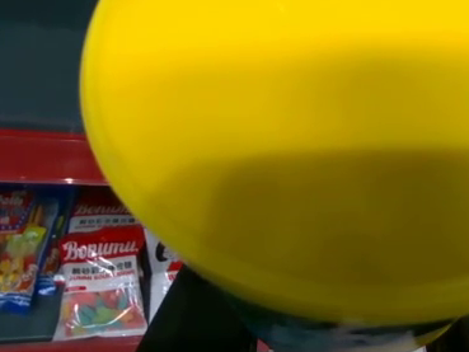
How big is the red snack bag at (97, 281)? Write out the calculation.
True size ≈ 16.2 cm
Edges: (96, 231), (99, 335)
Size in the image = √((99 − 96)² + (335 − 231)²) = 104 px
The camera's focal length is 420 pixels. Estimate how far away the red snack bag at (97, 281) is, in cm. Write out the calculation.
Depth = focal length × true size / size in the image = 420 × 16.2 / 104 = 65.4 cm
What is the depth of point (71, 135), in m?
0.304
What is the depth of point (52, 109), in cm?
31.7
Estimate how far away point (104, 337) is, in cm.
61.0
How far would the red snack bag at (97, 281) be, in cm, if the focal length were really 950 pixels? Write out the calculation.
Depth = focal length × true size / size in the image = 950 × 16.2 / 104 = 148.0 cm
